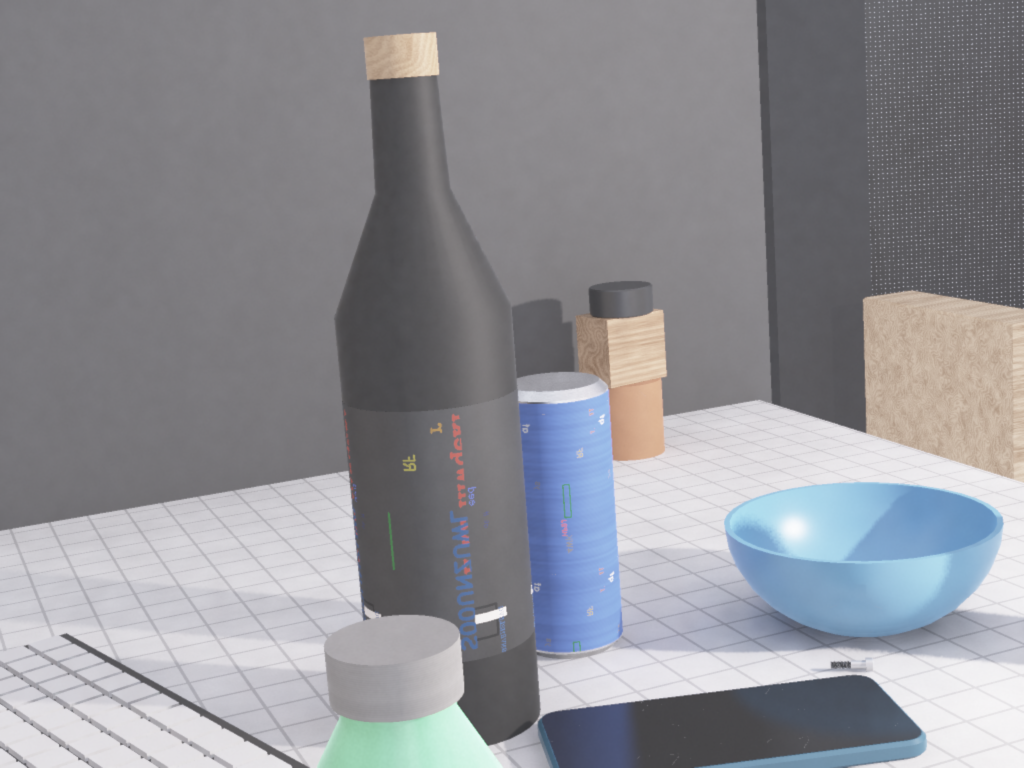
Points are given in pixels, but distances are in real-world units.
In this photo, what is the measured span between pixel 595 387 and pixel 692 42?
0.55 metres

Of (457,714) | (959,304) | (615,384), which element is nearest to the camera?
(457,714)

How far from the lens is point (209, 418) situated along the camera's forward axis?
110.0cm

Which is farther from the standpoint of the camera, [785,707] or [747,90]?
[747,90]

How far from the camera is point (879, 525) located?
833 millimetres

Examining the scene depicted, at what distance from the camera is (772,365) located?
3403mm

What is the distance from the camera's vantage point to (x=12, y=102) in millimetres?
1015

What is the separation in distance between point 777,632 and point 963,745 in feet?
0.49

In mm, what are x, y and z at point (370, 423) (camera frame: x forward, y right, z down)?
(642, -59, 16)

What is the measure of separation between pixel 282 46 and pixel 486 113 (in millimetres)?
160

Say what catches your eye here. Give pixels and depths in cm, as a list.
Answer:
- can (570,513): 73.7 cm
- bottle (435,405): 63.3 cm

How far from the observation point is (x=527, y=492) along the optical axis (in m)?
0.74

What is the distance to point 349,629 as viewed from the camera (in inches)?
13.73

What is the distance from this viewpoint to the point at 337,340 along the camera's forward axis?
2.149 feet

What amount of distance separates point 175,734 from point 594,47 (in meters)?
0.68

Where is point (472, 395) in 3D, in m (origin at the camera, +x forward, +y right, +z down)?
(0.637, -0.016, 0.005)

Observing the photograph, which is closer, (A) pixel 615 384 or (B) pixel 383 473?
(B) pixel 383 473

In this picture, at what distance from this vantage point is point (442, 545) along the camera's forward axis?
64.5cm
